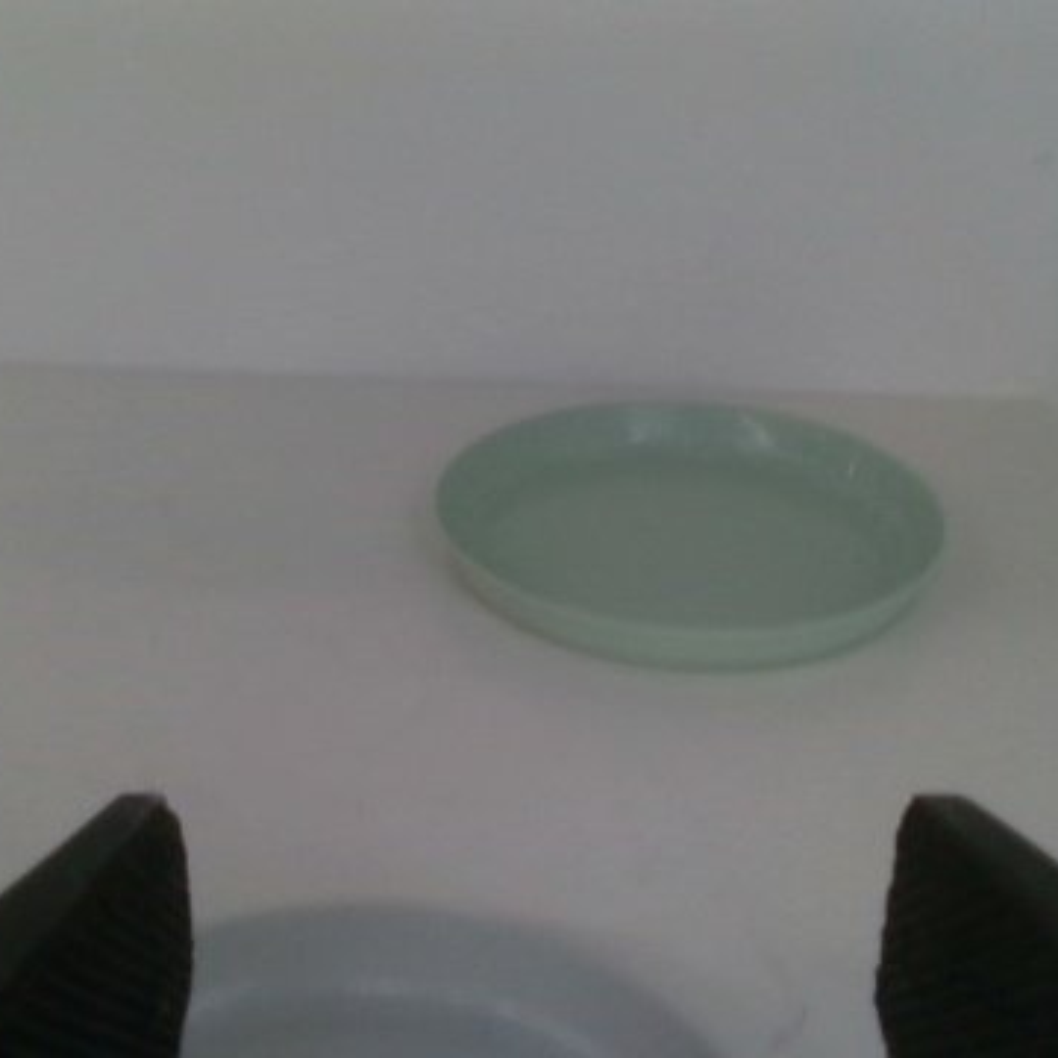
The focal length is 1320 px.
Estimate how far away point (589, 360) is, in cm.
63.4
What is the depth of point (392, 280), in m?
0.619
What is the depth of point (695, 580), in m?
0.474
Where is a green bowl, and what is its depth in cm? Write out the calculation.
Position in the image: (692, 533)
Edges: (448, 536), (941, 536)
Size in the image = 941 - 448 = 493 px
Physical size ≈ 17.4 cm
Depth = focal length * physical size / size in the image = 1320 * 17.4 / 493 = 46.6 cm
